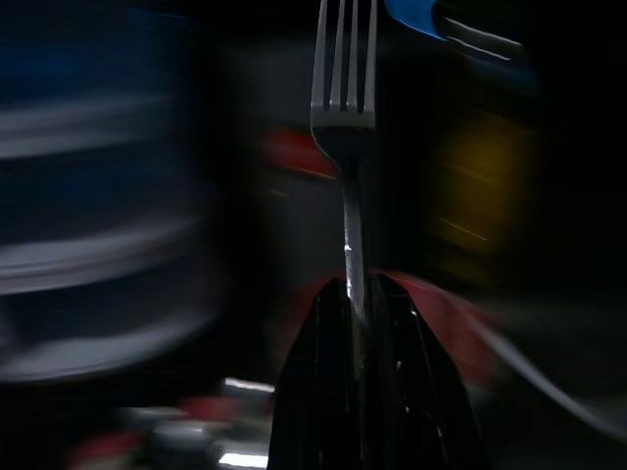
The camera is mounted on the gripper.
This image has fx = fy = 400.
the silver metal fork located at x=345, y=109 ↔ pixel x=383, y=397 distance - 9 cm
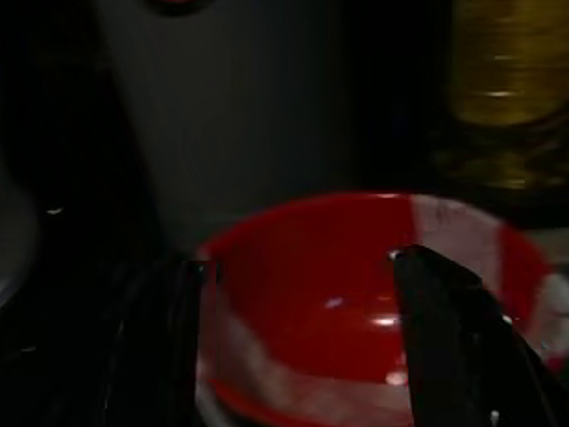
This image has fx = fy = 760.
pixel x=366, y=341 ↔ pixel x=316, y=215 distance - 5 cm
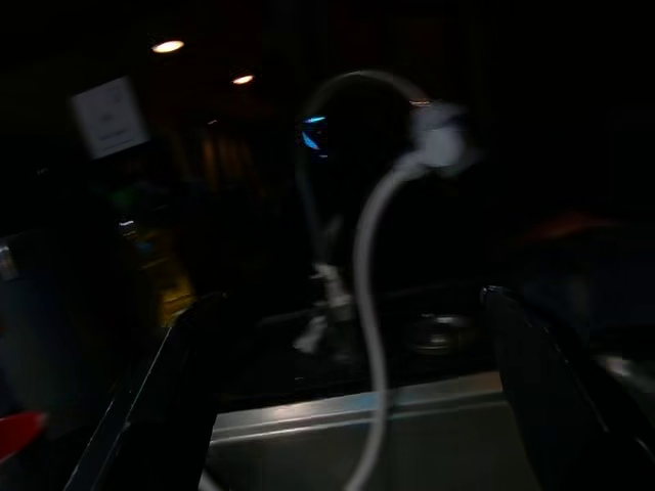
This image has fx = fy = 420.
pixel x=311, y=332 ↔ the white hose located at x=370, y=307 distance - 8 cm
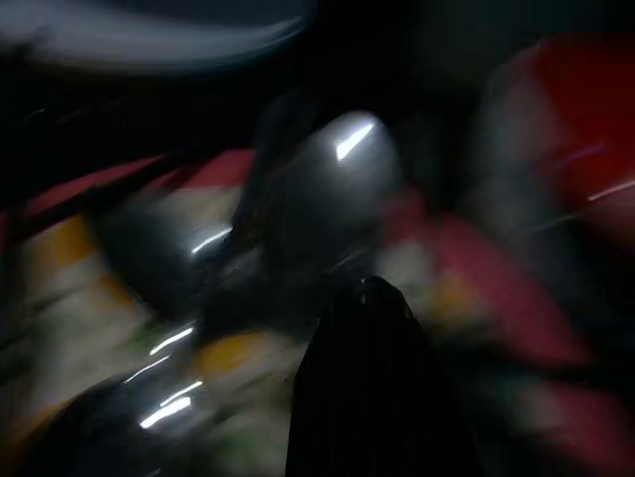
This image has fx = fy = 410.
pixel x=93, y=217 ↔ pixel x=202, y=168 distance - 4 cm
